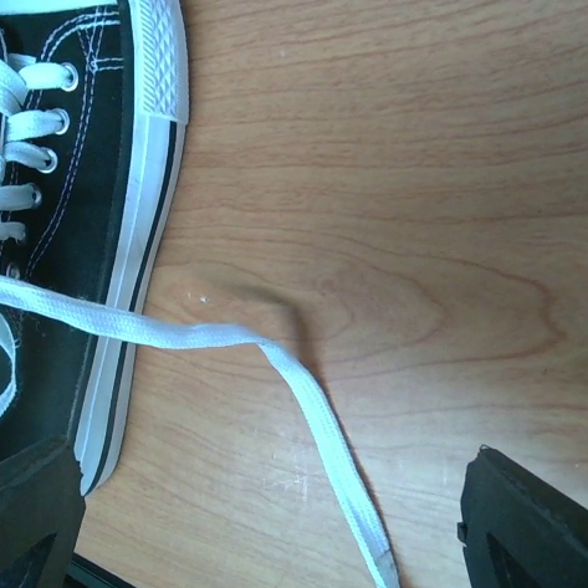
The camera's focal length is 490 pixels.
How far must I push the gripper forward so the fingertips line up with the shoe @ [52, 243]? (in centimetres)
10.9 centimetres forward.
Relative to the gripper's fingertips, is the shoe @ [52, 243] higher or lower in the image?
Higher.
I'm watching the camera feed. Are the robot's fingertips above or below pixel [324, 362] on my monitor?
Below.
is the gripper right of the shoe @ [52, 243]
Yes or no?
yes
